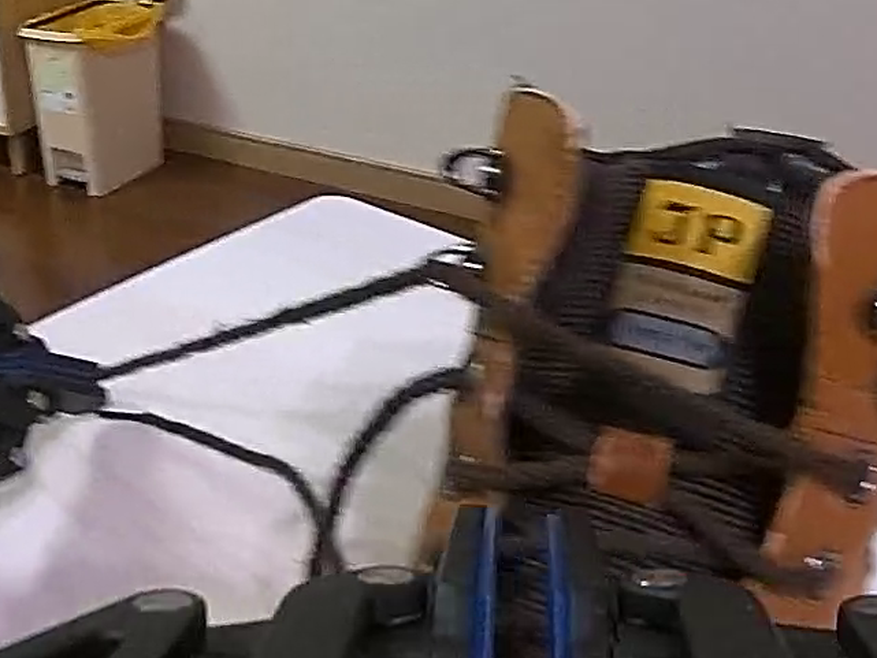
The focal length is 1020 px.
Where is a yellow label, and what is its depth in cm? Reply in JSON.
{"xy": [686, 225], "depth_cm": 21.3}
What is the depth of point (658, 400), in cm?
19.8
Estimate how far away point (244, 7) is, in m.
2.12
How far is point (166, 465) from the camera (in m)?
0.39
